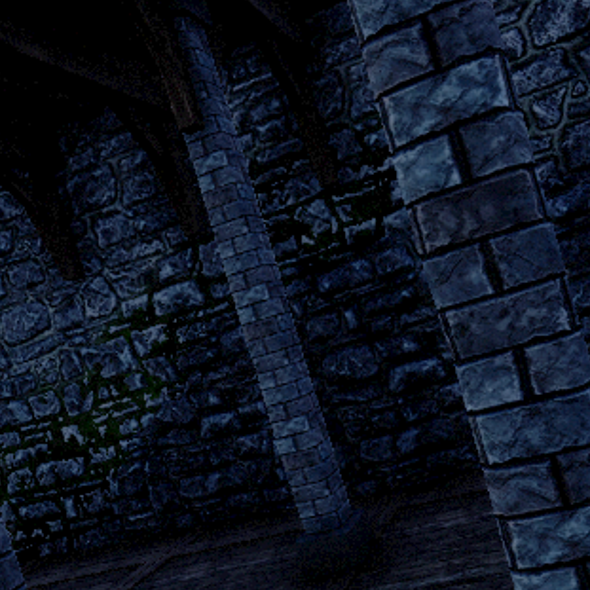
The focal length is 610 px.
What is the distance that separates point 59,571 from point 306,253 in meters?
5.61

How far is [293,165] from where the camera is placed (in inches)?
321

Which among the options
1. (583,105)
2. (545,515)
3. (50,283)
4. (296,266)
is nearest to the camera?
(545,515)

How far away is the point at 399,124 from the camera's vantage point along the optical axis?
1.66m

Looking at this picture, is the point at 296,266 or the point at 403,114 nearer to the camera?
the point at 403,114

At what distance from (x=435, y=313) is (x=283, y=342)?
233 centimetres

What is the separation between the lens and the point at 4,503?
10.5 m

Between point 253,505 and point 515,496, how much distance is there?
283 inches

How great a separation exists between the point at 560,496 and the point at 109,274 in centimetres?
859

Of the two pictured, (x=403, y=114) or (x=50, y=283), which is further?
(x=50, y=283)

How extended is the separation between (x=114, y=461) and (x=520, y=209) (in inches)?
357

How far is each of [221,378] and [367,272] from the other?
104 inches

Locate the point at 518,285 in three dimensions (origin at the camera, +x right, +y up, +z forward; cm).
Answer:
(60, 3, 154)

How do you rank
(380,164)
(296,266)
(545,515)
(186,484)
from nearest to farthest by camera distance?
(545,515), (380,164), (296,266), (186,484)

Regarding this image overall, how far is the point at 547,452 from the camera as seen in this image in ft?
5.01

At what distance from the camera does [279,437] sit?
218 inches

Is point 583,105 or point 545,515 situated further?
point 583,105

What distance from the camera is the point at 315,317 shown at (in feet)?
25.5

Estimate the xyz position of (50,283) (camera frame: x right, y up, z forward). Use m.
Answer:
(-3.46, 0.13, 9.83)

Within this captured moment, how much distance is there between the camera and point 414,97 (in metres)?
1.63

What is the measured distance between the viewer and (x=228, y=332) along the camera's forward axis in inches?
339

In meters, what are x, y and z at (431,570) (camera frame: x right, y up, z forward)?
(1.11, -2.25, 4.72)

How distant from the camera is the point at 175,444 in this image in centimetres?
904
